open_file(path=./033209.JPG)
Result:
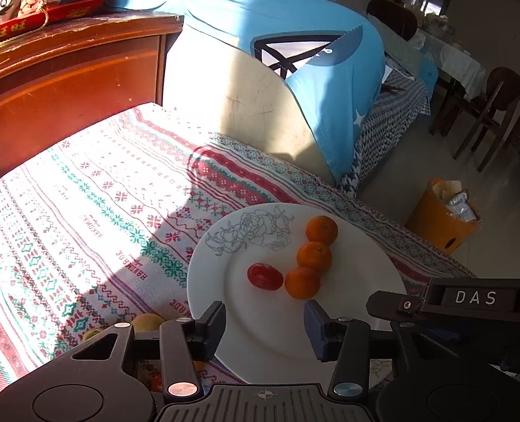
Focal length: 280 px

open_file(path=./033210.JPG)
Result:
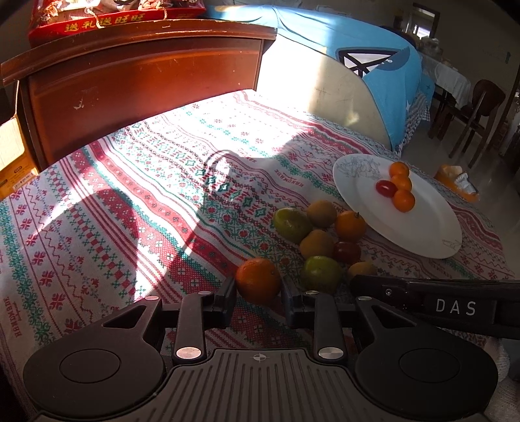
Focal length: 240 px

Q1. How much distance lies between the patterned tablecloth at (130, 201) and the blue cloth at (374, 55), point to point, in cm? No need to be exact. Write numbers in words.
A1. Forty-four centimetres.

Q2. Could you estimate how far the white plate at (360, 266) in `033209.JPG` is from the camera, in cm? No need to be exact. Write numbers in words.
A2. Twenty-seven centimetres.

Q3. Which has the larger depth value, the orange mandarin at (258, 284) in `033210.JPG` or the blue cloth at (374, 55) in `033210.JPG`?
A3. The blue cloth.

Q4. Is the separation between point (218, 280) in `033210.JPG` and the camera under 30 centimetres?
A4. Yes.

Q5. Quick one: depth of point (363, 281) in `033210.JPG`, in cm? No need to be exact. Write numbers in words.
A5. Sixteen centimetres.

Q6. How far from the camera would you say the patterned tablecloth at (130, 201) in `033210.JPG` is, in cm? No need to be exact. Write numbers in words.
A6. Twenty-one centimetres.

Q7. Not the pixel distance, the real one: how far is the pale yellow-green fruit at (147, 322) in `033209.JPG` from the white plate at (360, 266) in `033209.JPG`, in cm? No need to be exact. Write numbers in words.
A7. Twenty centimetres.

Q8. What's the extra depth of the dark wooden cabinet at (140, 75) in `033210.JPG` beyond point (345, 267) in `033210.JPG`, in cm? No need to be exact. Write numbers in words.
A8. Six centimetres.

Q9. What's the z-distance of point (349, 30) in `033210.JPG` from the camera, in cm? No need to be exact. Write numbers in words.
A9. Thirty-one centimetres.

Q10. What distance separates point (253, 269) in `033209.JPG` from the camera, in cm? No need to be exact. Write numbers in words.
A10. Twenty-three centimetres.

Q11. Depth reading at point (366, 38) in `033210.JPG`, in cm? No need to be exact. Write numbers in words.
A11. Thirty centimetres.

